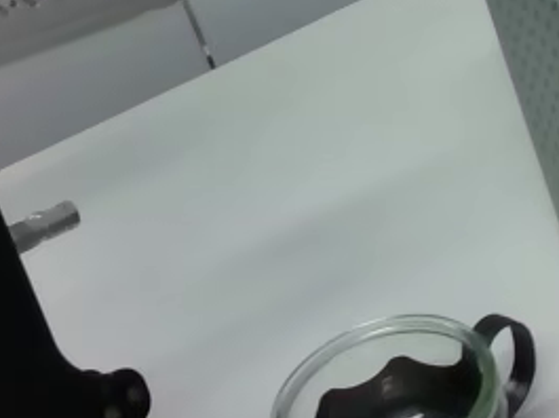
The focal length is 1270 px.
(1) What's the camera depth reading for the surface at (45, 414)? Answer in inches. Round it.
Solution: 14 inches.
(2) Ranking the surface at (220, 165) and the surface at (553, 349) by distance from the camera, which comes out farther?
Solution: The surface at (220, 165).
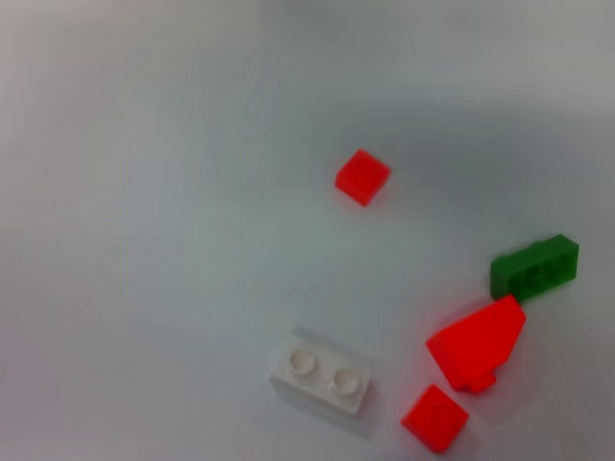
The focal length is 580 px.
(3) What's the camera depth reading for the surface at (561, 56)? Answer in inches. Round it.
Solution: 11 inches.
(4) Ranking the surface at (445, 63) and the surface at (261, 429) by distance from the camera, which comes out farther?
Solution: The surface at (445, 63).
